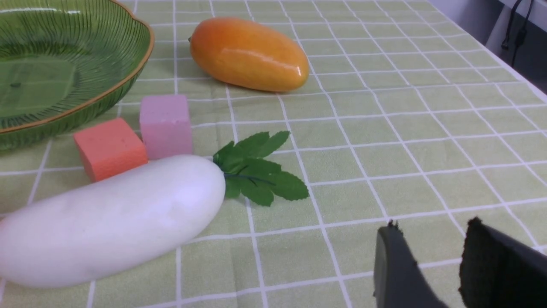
Check whether the point at (x=325, y=44) lies at a greater depth than the point at (x=167, y=247).
Yes.

What is the depth value of the point at (x=174, y=236)? I need it in cm.
22.5

Let me know how far beyond the point at (x=394, y=247) the point at (x=126, y=57) sits along the viewing direction. I need it in cm.
29.0

Could you work out the distance between the point at (x=174, y=236) and the point at (x=394, y=247)? I need it in cm.
16.0

